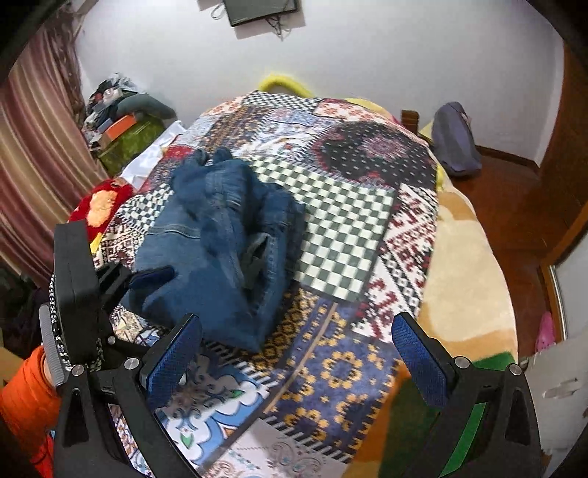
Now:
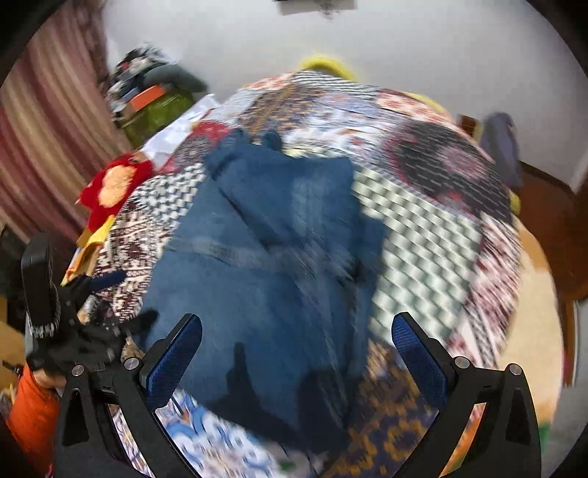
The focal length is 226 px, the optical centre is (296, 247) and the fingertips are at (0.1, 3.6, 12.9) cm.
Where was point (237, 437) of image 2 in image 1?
[201, 374]
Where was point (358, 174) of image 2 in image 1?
[288, 171]
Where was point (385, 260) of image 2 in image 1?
[308, 229]
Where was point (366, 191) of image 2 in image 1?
[295, 182]
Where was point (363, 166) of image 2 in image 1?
[291, 163]
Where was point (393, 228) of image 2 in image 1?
[315, 205]
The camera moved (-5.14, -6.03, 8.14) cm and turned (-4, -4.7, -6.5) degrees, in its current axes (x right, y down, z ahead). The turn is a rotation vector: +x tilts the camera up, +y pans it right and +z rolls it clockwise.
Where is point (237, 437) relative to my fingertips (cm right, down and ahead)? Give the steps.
Same point in image 1: (201, 374)
Lens distortion: too large to triangulate
Depth ≈ 14.9 cm
Right of the camera ≈ -5.5 cm
Down from the camera ≈ 17.6 cm
From the fingertips = (right, down, depth) - fingertips = (-5.5, 17.6, 14.9) - (0.1, 3.6, 12.9) = (-5.6, 14.0, 2.0) cm
Between the fingers? no
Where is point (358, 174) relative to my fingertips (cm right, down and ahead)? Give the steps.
Same point in image 1: (288, 171)
Lens distortion: too large to triangulate
Depth ≈ 28.9 cm
Right of the camera ≈ 8.4 cm
Down from the camera ≈ -9.9 cm
From the fingertips = (right, down, depth) - fingertips = (8.4, -9.9, 28.9) - (0.1, 3.6, 12.9) = (8.3, -13.5, 16.0) cm
Between the fingers? no
